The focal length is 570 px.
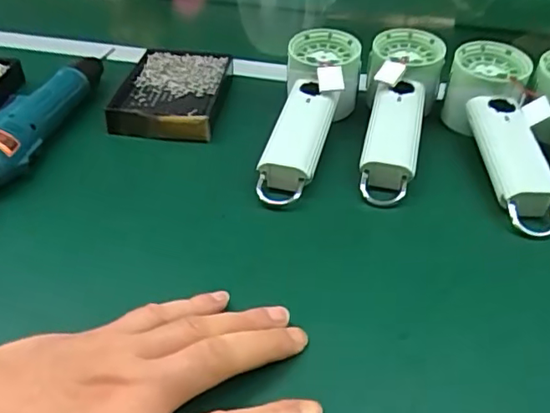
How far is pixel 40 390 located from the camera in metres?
0.245

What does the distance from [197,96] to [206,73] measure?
4.2cm

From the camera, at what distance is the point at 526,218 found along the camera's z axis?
1.340ft

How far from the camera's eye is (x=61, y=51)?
64.3 centimetres

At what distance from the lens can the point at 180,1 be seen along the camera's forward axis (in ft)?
3.054

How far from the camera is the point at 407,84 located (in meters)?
0.483

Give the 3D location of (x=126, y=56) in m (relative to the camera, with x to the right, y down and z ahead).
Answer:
(-0.167, -0.169, 0.640)

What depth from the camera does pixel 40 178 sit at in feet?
1.468

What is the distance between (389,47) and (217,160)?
0.193 meters

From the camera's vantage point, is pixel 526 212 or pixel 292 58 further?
pixel 292 58

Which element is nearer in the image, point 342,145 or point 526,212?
point 526,212

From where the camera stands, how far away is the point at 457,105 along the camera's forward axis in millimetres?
496

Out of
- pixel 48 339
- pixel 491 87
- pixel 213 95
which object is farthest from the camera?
pixel 213 95

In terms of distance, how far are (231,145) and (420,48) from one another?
19.9 cm

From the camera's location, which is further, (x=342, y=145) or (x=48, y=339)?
(x=342, y=145)

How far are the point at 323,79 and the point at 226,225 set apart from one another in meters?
0.150

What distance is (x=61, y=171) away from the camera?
0.453 meters

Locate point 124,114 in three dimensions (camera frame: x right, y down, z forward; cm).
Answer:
(-12.6, -7.7, 47.7)

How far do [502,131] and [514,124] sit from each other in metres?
0.010

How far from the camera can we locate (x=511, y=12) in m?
0.977

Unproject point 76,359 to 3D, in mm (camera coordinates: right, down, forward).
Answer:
(-93, 71, 264)

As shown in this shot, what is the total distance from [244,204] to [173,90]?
16.7cm

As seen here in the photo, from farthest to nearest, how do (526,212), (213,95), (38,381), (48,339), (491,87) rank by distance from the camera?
1. (213,95)
2. (491,87)
3. (526,212)
4. (48,339)
5. (38,381)
